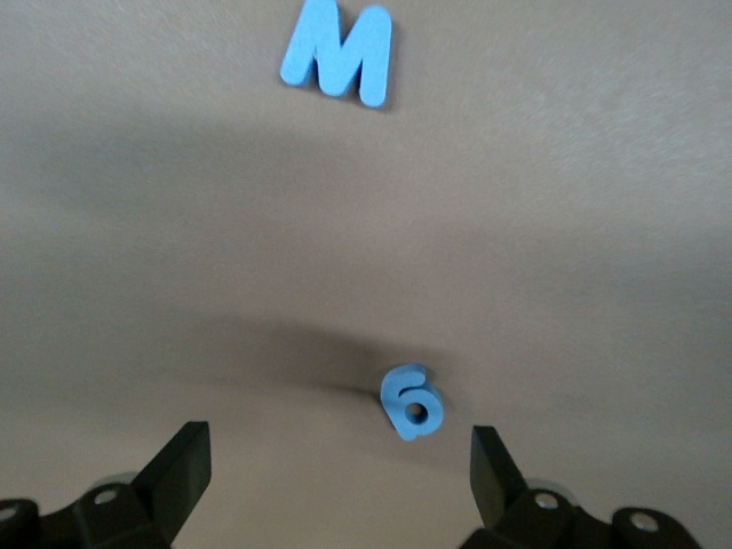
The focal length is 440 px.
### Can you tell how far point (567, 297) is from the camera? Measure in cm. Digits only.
18.4

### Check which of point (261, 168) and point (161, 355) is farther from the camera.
point (161, 355)

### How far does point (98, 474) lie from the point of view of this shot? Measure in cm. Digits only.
22.9

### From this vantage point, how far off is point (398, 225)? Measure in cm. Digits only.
17.9

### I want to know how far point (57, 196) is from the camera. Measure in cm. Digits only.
18.4

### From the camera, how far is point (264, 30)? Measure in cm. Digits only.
16.0

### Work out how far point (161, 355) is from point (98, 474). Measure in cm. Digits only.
8.3

